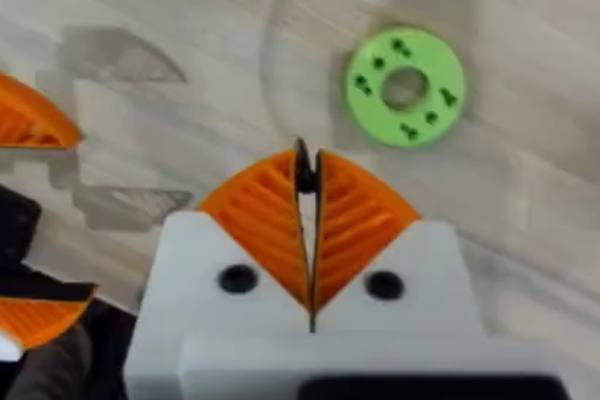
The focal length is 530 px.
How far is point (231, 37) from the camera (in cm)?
42.0
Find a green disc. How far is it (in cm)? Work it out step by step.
Pixel: (400, 50)
Endpoints: (345, 87), (464, 87)
Apparent size = 464 - 345 = 119 px
Actual size ≈ 8.8 cm
Depth = focal length · actual size / apparent size = 530 · 8.8 / 119 = 39.2 cm
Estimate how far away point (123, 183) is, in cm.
47.3
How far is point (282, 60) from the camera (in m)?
0.422
